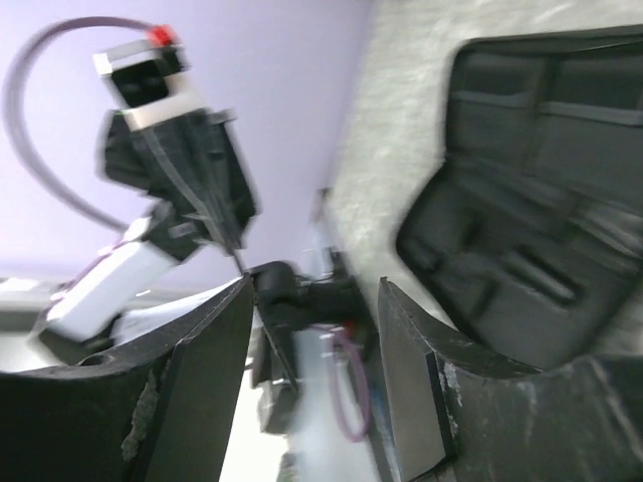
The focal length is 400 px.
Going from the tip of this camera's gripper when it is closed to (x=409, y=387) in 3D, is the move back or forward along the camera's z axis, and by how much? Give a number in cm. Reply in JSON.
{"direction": "back", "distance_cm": 6.1}

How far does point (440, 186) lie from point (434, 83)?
0.429 feet

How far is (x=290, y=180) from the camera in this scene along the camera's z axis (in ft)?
2.612

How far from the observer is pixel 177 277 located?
0.856m

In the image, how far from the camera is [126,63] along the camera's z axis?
0.289 meters

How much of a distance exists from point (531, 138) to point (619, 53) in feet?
0.235

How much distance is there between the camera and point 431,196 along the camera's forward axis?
390mm

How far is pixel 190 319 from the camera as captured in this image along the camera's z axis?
10.1cm

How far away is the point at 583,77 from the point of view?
22.9 cm

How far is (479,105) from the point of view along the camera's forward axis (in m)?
0.330

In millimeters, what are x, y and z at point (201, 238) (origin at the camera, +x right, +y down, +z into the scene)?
(-111, 0, 342)

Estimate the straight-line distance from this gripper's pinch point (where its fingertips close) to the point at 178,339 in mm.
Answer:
68

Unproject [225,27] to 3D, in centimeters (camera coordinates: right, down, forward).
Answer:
(-16.7, -34.0, 63.1)

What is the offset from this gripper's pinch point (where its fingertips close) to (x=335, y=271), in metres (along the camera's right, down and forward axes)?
(0.015, 0.036, 0.507)

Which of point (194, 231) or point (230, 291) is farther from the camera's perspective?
point (194, 231)

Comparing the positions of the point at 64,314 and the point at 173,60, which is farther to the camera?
the point at 64,314

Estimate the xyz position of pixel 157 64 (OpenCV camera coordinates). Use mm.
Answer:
(-132, -134, 302)

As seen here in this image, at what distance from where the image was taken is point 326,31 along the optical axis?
65.9cm

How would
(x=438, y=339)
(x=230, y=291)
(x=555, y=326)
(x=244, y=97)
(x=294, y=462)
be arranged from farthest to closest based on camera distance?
(x=294, y=462) > (x=244, y=97) > (x=555, y=326) > (x=230, y=291) > (x=438, y=339)

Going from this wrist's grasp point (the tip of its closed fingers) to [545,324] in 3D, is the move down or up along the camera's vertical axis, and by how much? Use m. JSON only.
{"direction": "down", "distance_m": 0.034}

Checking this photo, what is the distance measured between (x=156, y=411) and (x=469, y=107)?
1.145ft

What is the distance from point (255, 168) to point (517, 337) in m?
0.615

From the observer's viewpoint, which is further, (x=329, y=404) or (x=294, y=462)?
(x=294, y=462)

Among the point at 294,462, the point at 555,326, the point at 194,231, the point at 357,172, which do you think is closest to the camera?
the point at 555,326

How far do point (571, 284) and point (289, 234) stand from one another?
679 mm

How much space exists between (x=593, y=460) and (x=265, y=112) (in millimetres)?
739

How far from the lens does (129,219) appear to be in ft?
2.448
